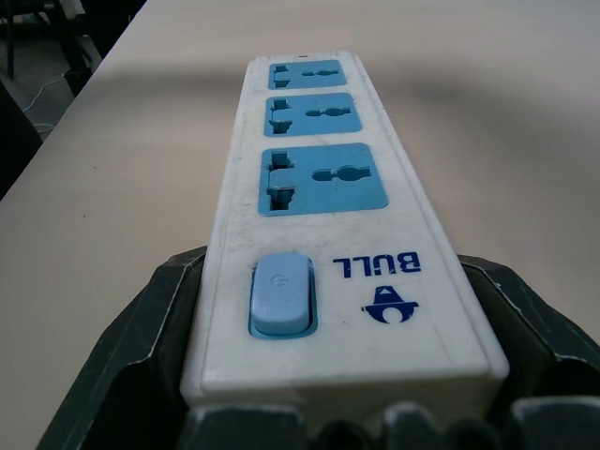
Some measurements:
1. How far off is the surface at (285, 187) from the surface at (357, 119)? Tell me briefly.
The distance separating the surface at (357, 119) and the surface at (285, 187) is roughly 1.8 inches.
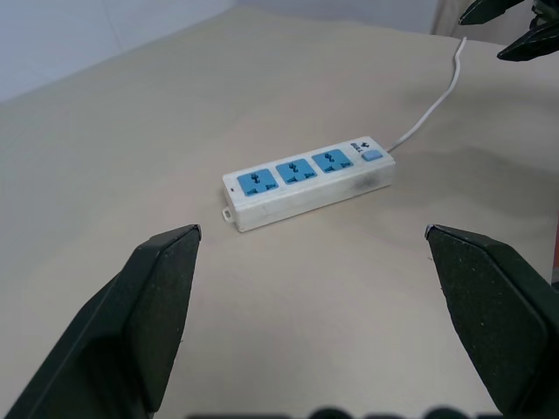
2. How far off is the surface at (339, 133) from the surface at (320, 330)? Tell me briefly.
The distance separating the surface at (320, 330) and the surface at (339, 133) is roughly 10.8 inches.
